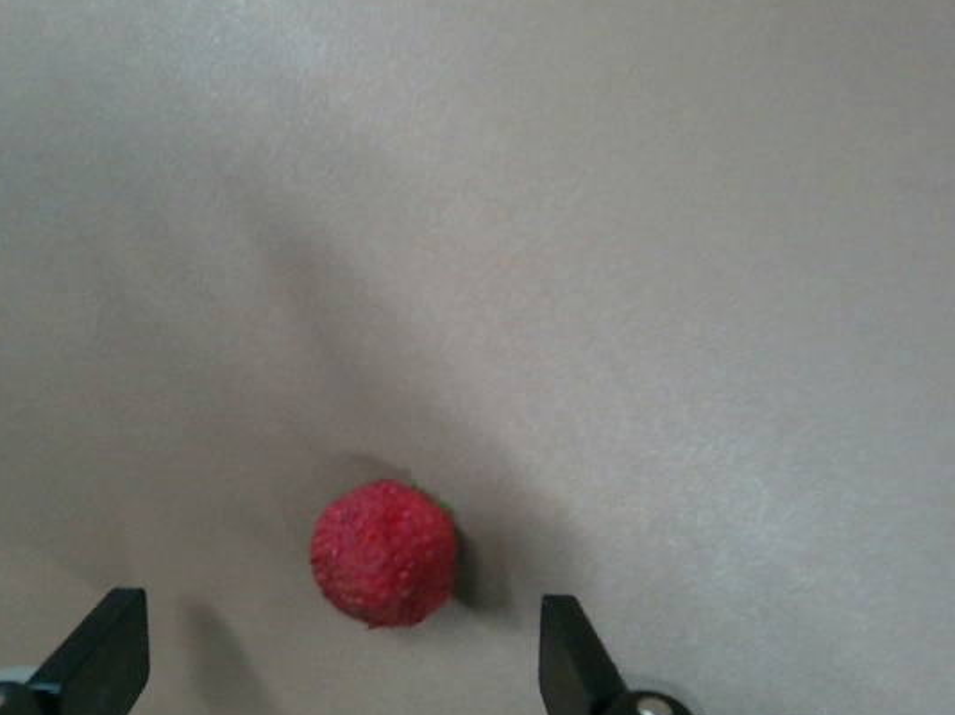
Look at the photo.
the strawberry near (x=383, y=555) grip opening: 3.3 centimetres.
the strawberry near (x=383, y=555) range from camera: 14.1 centimetres.
